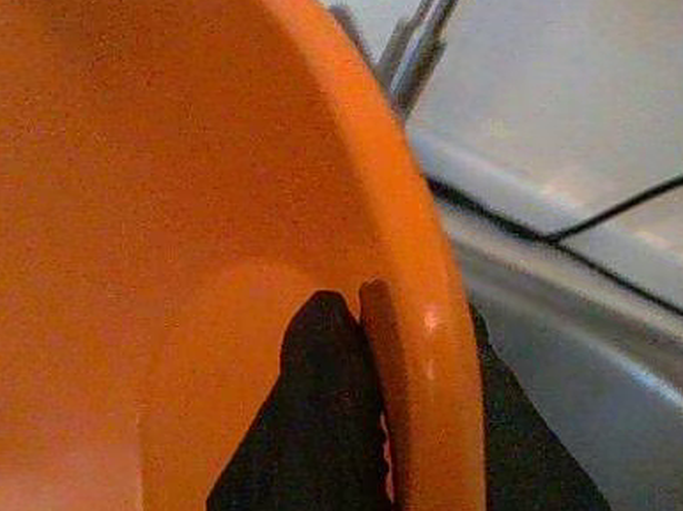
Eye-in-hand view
In the depth comparison of the spot at column 345, row 430 and the spot at column 156, row 292, the closer one is the spot at column 345, row 430.
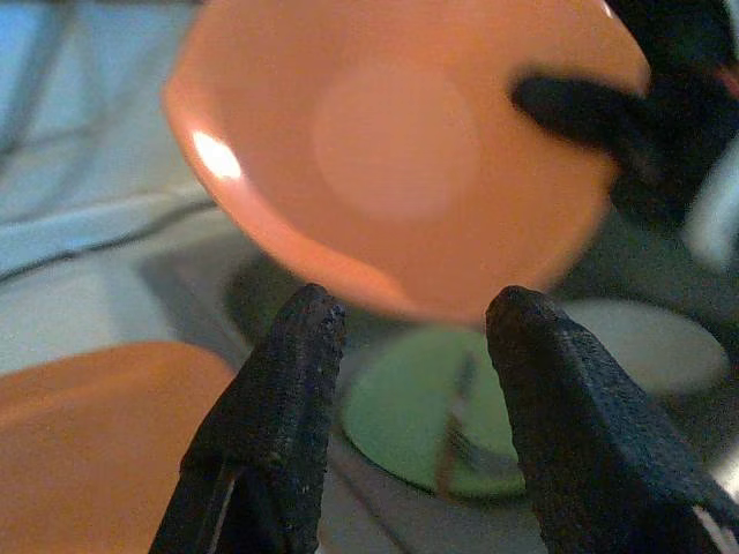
In the depth comparison of the spot at column 550, row 470 and the spot at column 84, row 201, the closer one is the spot at column 550, row 470.
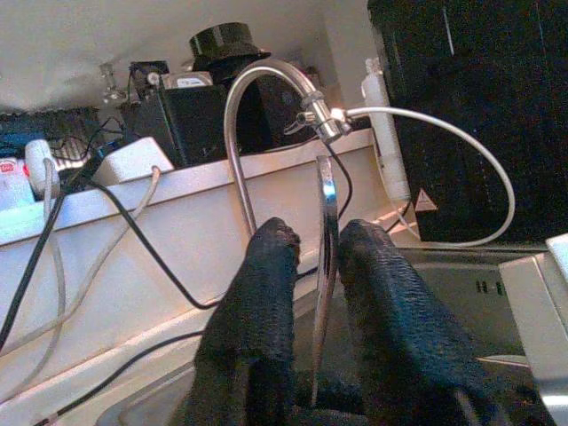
In the depth comparison of the spot at column 461, row 101 and the spot at column 373, row 149, the closer one is the spot at column 461, row 101.
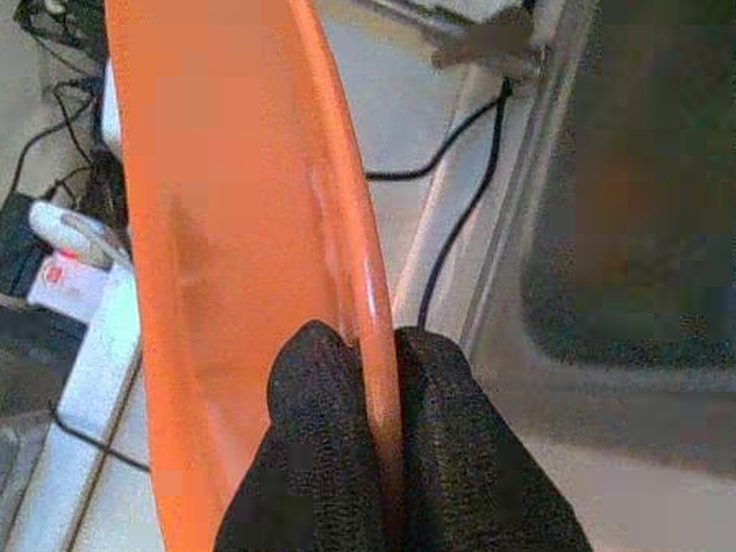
In the depth comparison of the spot at column 408, row 77 and the spot at column 82, row 382, the closer one is the spot at column 82, row 382.
